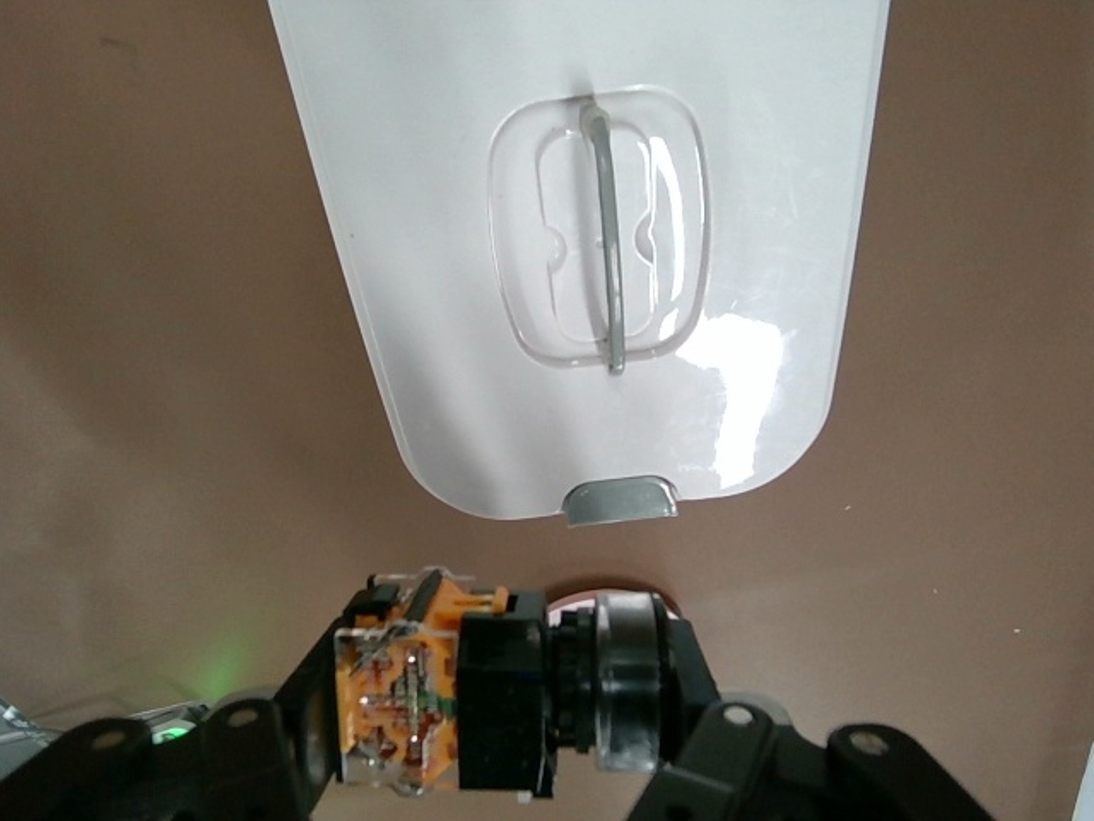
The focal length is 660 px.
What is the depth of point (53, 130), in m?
0.404
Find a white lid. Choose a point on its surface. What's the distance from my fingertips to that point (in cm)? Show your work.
Where the fingertips would meet: at (510, 668), depth ~ 16.4 cm
White lid: at (453, 149), depth ~ 27.5 cm
Forward = object depth - fingertip depth = 27.5 - 16.4 = 11.1 cm
Right of the fingertips ~ -3.1 cm
Down from the fingertips ~ -17.4 cm
Straight-line distance = sqrt(forward**2 + right**2 + down**2) = sqrt(11.1**2 + (-3.1)**2 + (-17.4)**2) = 20.9 cm
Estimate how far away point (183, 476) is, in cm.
54.6
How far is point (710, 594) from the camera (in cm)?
65.0
